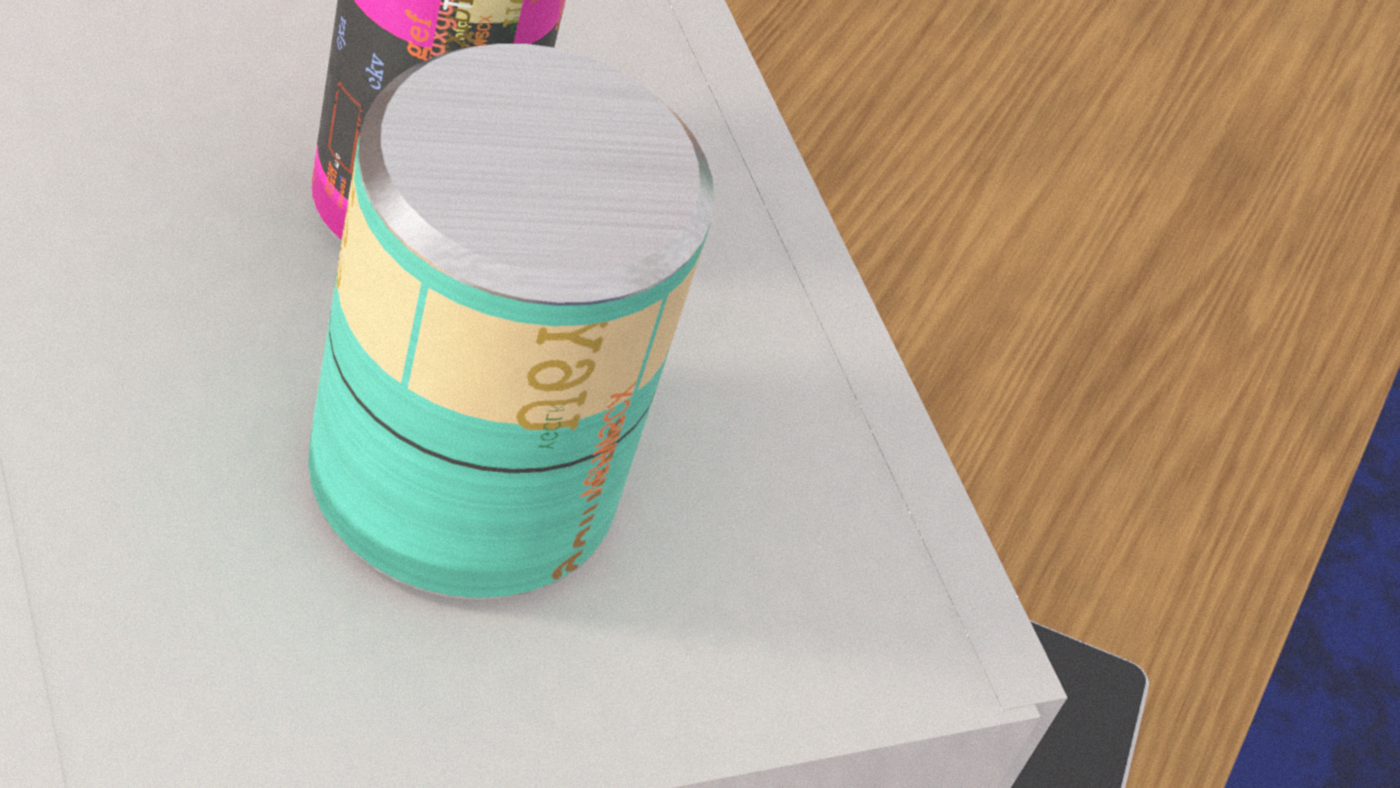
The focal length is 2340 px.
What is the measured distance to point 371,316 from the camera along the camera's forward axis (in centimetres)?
48.0

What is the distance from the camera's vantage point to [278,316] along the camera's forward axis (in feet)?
1.898

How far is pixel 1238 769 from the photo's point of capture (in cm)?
211.7

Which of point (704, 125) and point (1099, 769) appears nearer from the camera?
point (704, 125)

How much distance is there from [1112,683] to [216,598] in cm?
56.1

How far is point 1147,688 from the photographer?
1004 millimetres

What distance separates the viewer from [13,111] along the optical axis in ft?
1.978

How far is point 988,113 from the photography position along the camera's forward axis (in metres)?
1.238

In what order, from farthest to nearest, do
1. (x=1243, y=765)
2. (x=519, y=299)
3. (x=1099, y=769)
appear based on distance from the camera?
(x=1243, y=765), (x=1099, y=769), (x=519, y=299)

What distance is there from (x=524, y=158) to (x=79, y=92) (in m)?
0.190

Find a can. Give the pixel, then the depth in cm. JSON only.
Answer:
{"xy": [501, 315], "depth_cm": 46.0}

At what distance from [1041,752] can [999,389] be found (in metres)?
0.206

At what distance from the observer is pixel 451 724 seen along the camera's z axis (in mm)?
515

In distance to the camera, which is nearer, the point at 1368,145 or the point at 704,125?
the point at 704,125

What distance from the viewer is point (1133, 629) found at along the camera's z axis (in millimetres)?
1032

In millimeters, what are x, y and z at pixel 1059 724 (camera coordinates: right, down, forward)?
(151, 138, 979)

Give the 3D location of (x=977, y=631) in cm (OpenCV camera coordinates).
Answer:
(6.7, 5.7, 56.4)

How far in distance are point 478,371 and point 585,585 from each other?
0.091 meters
